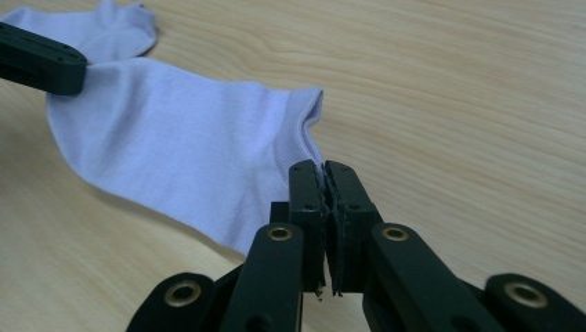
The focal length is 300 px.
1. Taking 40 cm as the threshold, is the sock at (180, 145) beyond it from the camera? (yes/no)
No
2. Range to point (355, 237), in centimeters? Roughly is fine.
Close to 8 cm.
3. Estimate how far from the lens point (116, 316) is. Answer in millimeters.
Around 151 mm.
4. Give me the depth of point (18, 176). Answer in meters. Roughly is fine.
Depth: 0.21 m.
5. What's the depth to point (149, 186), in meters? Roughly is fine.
Roughly 0.17 m from the viewpoint.
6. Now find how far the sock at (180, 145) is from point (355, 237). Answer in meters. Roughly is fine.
approx 0.13 m
